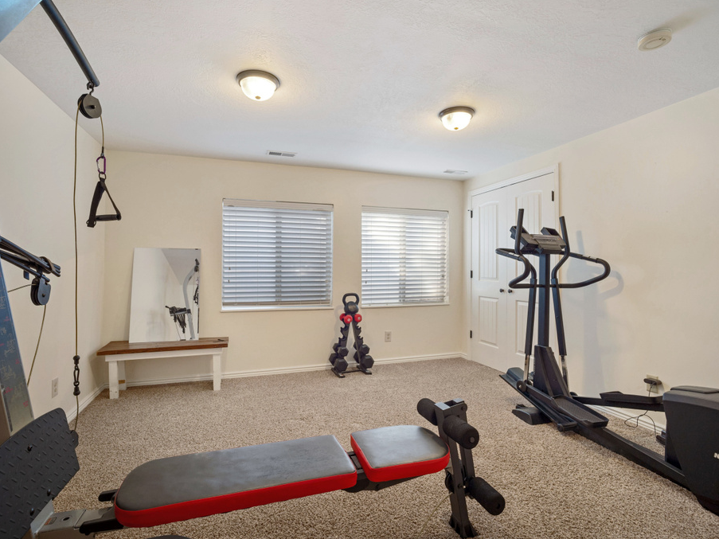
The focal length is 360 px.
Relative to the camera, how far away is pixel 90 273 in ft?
11.0

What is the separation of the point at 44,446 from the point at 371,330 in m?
3.61

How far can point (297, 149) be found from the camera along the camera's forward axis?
3696 millimetres

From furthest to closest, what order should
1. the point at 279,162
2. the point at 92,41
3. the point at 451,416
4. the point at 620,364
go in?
the point at 279,162 → the point at 620,364 → the point at 92,41 → the point at 451,416

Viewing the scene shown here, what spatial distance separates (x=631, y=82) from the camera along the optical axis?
229 centimetres

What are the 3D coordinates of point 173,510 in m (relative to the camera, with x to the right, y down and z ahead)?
(-0.58, 0.76, 1.16)

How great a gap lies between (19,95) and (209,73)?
1.16 metres

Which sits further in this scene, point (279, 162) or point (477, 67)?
point (279, 162)

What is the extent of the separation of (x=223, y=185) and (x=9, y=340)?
3190mm

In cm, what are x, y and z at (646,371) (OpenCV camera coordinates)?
(218, 77, 273)

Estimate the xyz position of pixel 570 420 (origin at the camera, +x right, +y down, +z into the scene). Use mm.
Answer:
(1492, 1067, 2551)

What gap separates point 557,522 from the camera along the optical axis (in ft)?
5.56

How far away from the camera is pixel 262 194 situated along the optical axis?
13.7ft

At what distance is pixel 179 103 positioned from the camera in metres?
2.70

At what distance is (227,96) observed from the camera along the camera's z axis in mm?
2572

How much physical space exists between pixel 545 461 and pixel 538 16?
8.10 feet

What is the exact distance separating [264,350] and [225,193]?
181 cm

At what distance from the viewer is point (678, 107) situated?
255cm

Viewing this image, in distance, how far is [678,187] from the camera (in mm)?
2551

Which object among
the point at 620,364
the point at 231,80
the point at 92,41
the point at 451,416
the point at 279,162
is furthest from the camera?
the point at 279,162

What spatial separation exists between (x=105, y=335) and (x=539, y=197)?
15.0 ft

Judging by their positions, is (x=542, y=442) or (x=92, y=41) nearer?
(x=92, y=41)

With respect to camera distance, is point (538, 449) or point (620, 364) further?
point (620, 364)
